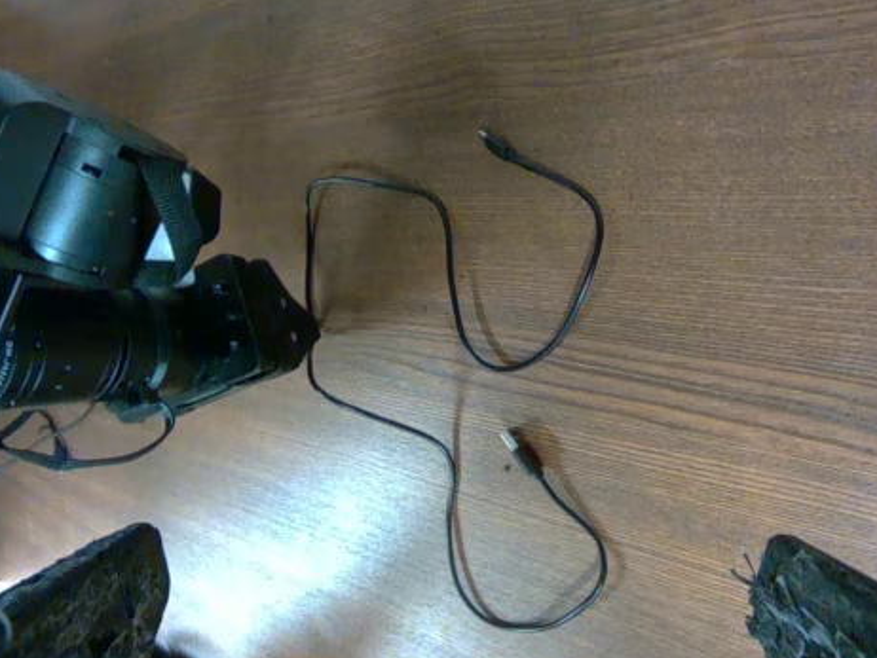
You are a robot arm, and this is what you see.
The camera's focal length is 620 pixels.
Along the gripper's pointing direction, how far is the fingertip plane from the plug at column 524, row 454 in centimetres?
21.8 cm
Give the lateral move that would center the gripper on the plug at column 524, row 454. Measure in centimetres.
3.1 cm right
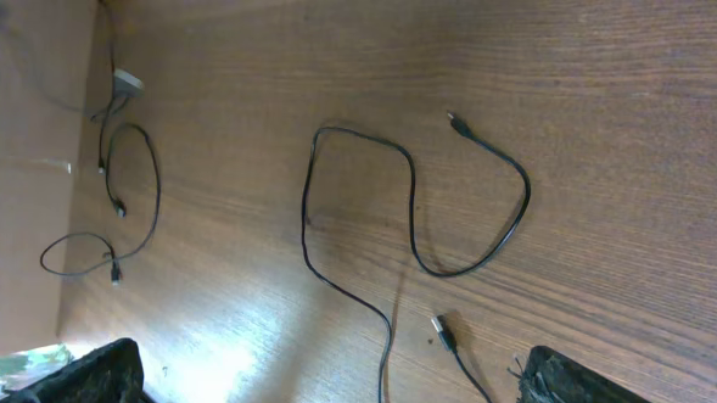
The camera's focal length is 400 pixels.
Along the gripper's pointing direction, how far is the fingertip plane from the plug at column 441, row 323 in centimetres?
19.4 cm
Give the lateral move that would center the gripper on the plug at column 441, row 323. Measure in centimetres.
8.7 cm right
